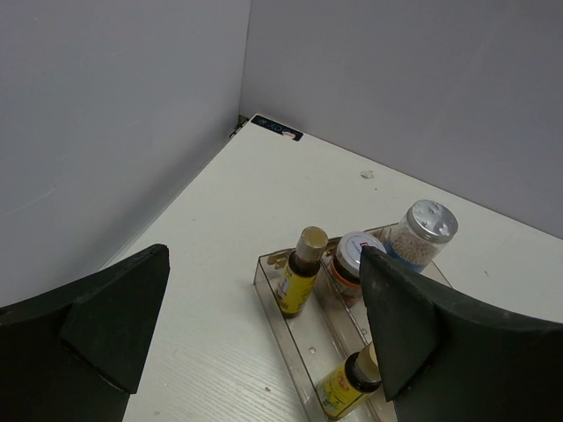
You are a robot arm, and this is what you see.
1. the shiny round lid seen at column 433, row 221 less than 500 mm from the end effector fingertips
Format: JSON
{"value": true}
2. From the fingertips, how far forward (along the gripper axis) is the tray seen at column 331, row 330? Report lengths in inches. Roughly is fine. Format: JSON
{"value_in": 3}
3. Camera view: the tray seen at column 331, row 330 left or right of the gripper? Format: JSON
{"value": "right"}
